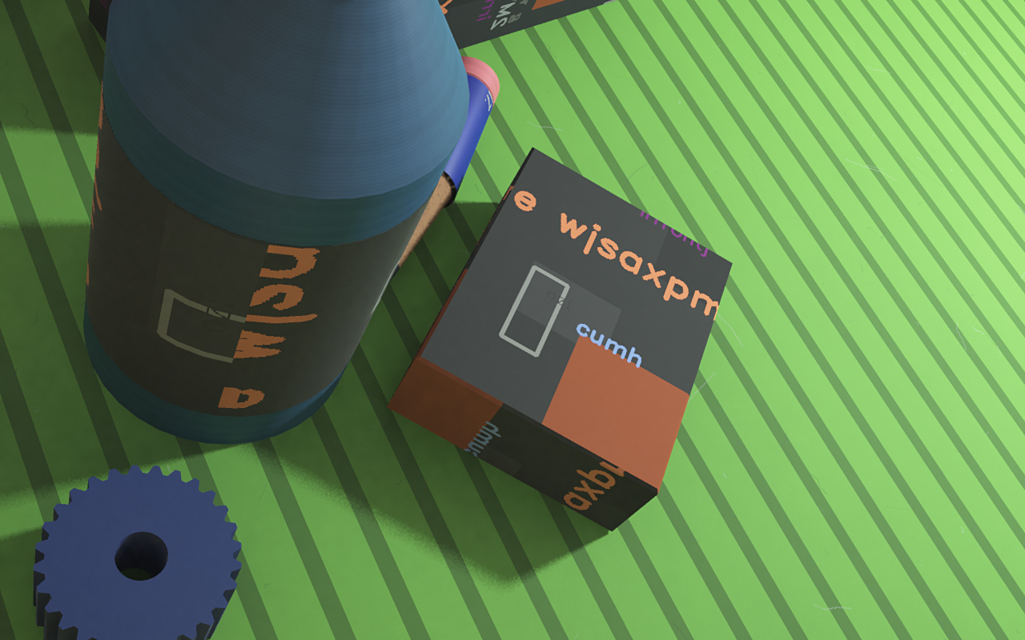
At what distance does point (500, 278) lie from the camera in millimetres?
268

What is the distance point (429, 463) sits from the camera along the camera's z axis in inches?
10.42

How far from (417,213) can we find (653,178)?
16.5cm

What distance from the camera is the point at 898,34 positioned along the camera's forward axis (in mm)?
451

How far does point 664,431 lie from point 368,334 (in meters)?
0.08

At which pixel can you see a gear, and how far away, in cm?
(138, 538), 21.2 cm

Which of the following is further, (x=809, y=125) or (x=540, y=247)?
(x=809, y=125)

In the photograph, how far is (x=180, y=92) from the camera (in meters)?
0.17

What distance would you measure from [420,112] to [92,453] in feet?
0.38

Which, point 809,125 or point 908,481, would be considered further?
point 809,125

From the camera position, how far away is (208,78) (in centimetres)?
16.5

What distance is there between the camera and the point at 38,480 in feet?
0.75

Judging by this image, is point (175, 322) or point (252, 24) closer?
point (252, 24)

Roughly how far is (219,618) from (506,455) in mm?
81

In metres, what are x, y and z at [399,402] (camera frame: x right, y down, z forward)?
(-0.028, 0.021, 0.264)

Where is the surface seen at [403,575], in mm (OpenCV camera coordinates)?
(-25, 60, 247)

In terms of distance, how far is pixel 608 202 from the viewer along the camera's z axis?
0.972 feet

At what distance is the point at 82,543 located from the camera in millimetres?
203
